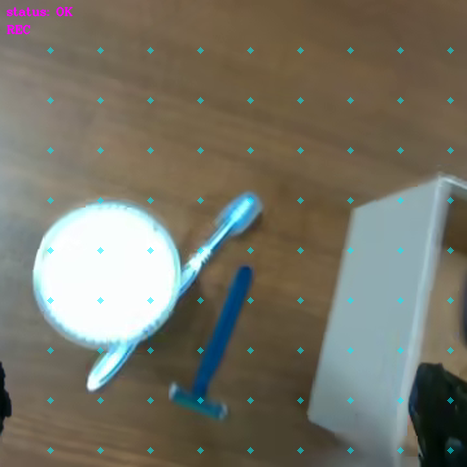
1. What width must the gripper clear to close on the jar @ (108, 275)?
Around 0.080 m across.
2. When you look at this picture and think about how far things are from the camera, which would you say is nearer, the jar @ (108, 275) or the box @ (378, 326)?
The jar is nearer the lens.
